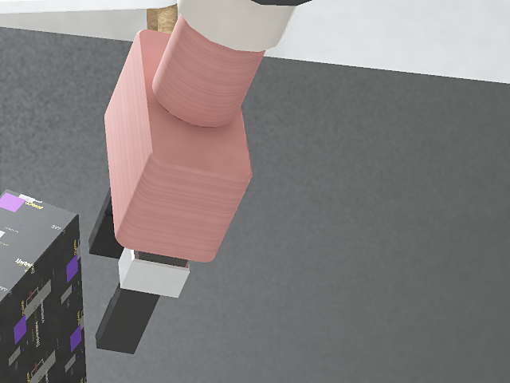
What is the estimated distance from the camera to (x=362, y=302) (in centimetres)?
155.1

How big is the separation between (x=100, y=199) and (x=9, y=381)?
38.7 centimetres

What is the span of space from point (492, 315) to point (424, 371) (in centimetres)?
8.6

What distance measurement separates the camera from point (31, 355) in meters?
1.291

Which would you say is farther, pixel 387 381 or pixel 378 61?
pixel 378 61

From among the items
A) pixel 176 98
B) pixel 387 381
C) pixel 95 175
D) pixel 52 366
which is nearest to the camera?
pixel 176 98

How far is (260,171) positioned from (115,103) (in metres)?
0.690

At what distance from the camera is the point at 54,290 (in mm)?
1293

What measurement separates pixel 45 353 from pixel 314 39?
210.0 cm

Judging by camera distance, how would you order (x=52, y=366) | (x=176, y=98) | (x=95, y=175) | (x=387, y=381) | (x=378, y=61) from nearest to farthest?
(x=176, y=98) < (x=52, y=366) < (x=387, y=381) < (x=95, y=175) < (x=378, y=61)

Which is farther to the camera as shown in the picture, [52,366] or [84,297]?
[84,297]

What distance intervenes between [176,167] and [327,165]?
78.2cm

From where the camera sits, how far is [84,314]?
153.3cm

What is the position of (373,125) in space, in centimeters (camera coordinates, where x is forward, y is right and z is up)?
(172.4, 10.5, 5.8)

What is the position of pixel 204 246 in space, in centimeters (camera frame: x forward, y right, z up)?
(94.0, -2.5, -2.7)

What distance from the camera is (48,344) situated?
1.311 metres

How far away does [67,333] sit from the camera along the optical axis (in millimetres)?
1334

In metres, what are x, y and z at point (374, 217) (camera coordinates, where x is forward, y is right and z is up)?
(1.630, 0.100, -0.022)

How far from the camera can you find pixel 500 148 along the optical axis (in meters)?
1.704

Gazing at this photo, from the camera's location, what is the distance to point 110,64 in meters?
1.784

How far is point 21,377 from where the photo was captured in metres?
1.288

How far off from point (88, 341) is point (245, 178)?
2.034 ft
